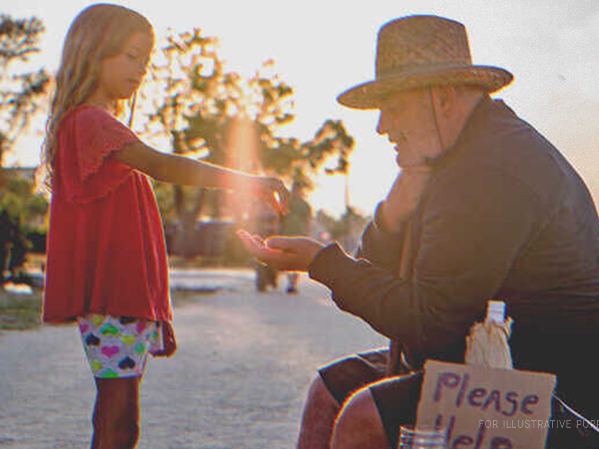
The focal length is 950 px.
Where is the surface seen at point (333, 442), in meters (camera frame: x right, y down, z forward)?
(0.07, 0.47, 2.03)

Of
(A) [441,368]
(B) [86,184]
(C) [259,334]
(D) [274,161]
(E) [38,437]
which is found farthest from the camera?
(D) [274,161]

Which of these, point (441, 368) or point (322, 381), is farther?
point (322, 381)

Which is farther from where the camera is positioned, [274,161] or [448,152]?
[274,161]

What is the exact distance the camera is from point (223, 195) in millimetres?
67937

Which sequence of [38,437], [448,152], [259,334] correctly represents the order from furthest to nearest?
[259,334], [38,437], [448,152]

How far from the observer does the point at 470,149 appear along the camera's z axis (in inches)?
81.6

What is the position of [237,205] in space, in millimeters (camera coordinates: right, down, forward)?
(-3230, -966, 49242)

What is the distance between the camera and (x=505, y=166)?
1.98 m

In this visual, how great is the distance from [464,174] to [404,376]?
449 mm

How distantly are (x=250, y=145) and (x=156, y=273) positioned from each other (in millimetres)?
41069

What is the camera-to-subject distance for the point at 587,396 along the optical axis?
2.03 m

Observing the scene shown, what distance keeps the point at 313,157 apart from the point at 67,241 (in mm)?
52242

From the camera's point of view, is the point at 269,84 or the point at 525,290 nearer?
the point at 525,290

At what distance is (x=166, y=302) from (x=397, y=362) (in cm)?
87

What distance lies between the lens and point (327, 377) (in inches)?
97.4

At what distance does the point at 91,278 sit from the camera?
2750mm

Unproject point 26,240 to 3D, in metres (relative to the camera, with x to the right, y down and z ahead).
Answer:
(-4.79, 0.28, 16.44)

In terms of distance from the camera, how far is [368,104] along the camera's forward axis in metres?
2.56

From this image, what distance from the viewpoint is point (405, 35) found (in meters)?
2.33

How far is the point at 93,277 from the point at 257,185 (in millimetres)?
553

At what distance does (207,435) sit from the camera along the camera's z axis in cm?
422

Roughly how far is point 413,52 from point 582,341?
78 centimetres
